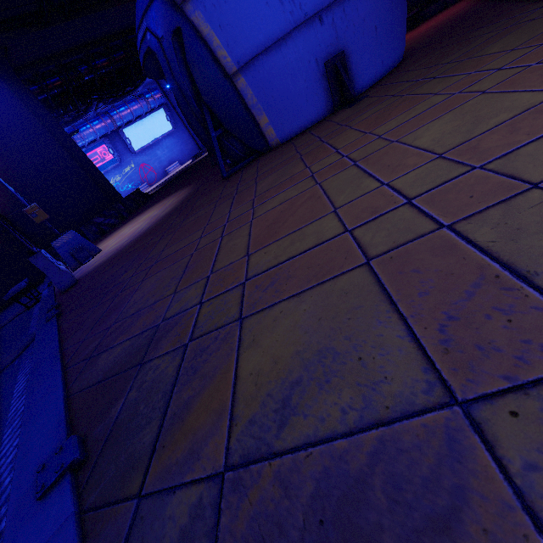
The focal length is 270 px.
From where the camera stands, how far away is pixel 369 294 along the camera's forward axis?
1.39 m

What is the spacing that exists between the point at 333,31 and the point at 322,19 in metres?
0.29

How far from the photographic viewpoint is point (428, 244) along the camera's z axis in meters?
1.44

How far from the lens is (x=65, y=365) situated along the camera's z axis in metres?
2.80

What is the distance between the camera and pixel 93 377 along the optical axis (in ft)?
7.44

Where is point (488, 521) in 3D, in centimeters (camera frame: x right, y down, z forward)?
(51, 59, 64)

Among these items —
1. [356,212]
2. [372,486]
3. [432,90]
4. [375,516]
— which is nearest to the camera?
[375,516]

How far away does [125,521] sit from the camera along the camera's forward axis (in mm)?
1121

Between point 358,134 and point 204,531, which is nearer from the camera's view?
point 204,531

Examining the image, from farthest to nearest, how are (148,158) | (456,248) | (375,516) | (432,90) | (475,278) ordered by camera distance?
(148,158)
(432,90)
(456,248)
(475,278)
(375,516)

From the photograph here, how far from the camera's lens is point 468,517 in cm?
66

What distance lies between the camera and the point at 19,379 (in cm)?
355

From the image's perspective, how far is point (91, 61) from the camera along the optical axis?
18.2 m

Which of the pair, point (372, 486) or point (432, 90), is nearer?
point (372, 486)

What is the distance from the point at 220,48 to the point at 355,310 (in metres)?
6.45

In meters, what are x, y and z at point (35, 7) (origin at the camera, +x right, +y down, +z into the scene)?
(-11.77, -13.16, 13.52)

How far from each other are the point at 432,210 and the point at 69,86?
2513 cm

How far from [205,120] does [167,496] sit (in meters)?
7.12

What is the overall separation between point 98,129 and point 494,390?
129 ft

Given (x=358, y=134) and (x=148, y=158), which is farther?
(x=148, y=158)

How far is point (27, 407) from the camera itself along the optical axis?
2.38 meters

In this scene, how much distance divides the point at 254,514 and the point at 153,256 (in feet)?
13.8

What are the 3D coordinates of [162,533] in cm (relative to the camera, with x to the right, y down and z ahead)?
(-40, 97, 101)
